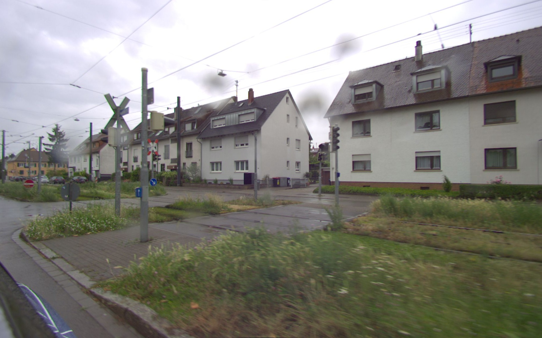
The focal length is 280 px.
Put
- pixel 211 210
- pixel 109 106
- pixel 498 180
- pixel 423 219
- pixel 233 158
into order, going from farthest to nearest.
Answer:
pixel 233 158, pixel 498 180, pixel 211 210, pixel 109 106, pixel 423 219

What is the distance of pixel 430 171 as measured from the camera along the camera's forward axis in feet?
64.7

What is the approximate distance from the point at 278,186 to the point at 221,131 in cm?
1004

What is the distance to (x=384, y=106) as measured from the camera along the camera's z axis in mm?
21490

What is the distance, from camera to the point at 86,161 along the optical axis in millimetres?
64748

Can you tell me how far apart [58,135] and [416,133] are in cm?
8818

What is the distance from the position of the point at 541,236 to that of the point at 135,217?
11119 millimetres

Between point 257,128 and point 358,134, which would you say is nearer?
point 358,134

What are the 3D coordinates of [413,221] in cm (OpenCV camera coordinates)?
(467, 165, 893)

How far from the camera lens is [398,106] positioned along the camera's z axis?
2063cm

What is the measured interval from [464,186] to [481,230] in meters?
10.1

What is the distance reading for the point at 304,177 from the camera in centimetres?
3649

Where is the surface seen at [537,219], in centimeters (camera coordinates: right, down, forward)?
(722, 134, 753)

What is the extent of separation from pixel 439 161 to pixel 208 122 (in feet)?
92.3

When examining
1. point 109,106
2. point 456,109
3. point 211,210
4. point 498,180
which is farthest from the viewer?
point 456,109

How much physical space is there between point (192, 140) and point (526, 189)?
3377 centimetres

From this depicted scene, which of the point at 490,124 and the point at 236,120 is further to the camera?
the point at 236,120

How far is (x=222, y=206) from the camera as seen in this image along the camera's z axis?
1125 cm

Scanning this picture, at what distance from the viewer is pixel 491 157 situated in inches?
703

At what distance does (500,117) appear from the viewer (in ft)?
57.5

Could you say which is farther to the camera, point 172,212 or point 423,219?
point 172,212

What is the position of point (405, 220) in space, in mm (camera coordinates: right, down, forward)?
(4506, 1666, 9137)

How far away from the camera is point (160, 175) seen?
40.6 meters
